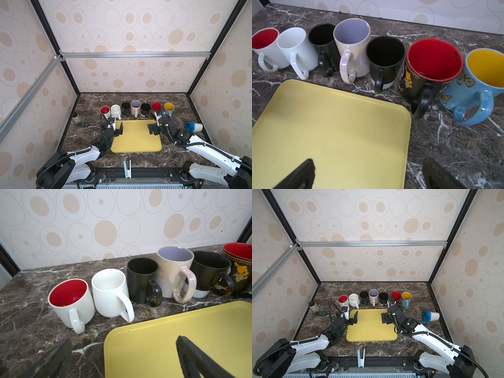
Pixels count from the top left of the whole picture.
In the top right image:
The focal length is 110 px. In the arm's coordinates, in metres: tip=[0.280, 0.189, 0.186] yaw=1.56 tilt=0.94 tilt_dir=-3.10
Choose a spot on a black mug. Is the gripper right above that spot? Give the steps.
Black mug: at (326, 45)
Going straight down, the gripper lands at: (373, 161)
Offset right in the picture ~ -0.106 m
Offset up in the picture ~ 0.239 m
Picture right, in the arm's axes = (cos(yaw), sin(yaw)) = (cos(1.56), sin(1.56)) = (0.011, 1.000)
Picture up, in the arm's axes = (-sin(yaw), cos(yaw)) = (-1.000, 0.011)
Move = offset right * picture right + offset up * picture up = -0.106 * (0.011, 1.000) + 0.239 * (-1.000, 0.011) = (-0.240, -0.103) m
Target = tip + move = (0.280, 0.189) + (-0.240, -0.103) = (0.040, 0.086) m
Distance to move = sqrt((-0.240)**2 + (-0.103)**2) = 0.261 m
Lined up (within 0.02 m)? 0.261 >= 0.02, so no
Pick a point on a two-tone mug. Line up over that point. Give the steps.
Two-tone mug: at (383, 69)
Going straight down, the gripper lands at: (373, 161)
Offset right in the picture ~ 0.029 m
Offset up in the picture ~ 0.159 m
Picture right, in the arm's axes = (cos(yaw), sin(yaw)) = (cos(1.56), sin(1.56)) = (0.011, 1.000)
Picture up, in the arm's axes = (-sin(yaw), cos(yaw)) = (-1.000, 0.011)
Move = offset right * picture right + offset up * picture up = 0.029 * (0.011, 1.000) + 0.159 * (-1.000, 0.011) = (-0.159, 0.031) m
Target = tip + move = (0.280, 0.189) + (-0.159, 0.031) = (0.121, 0.220) m
Distance to move = sqrt((-0.159)**2 + 0.031**2) = 0.162 m
Lined up before moving (within 0.02 m)? 0.162 >= 0.02, so no
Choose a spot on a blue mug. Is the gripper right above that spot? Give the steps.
Blue mug: at (460, 93)
Going straight down, the gripper lands at: (373, 161)
Offset right in the picture ~ 0.183 m
Offset up in the picture ~ 0.113 m
Picture right, in the arm's axes = (cos(yaw), sin(yaw)) = (cos(1.56), sin(1.56)) = (0.011, 1.000)
Picture up, in the arm's axes = (-sin(yaw), cos(yaw)) = (-1.000, 0.011)
Move = offset right * picture right + offset up * picture up = 0.183 * (0.011, 1.000) + 0.113 * (-1.000, 0.011) = (-0.111, 0.184) m
Target = tip + move = (0.280, 0.189) + (-0.111, 0.184) = (0.169, 0.373) m
Distance to move = sqrt((-0.111)**2 + 0.184**2) = 0.215 m
Lined up (within 0.02 m)? 0.215 >= 0.02, so no
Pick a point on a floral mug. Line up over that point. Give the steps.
Floral mug: at (417, 83)
Going straight down, the gripper lands at: (373, 161)
Offset right in the picture ~ 0.093 m
Offset up in the picture ~ 0.129 m
Picture right, in the arm's axes = (cos(yaw), sin(yaw)) = (cos(1.56), sin(1.56)) = (0.011, 1.000)
Picture up, in the arm's axes = (-sin(yaw), cos(yaw)) = (-1.000, 0.011)
Move = offset right * picture right + offset up * picture up = 0.093 * (0.011, 1.000) + 0.129 * (-1.000, 0.011) = (-0.128, 0.094) m
Target = tip + move = (0.280, 0.189) + (-0.128, 0.094) = (0.152, 0.283) m
Distance to move = sqrt((-0.128)**2 + 0.094**2) = 0.159 m
Lined up before moving (within 0.02 m)? 0.159 >= 0.02, so no
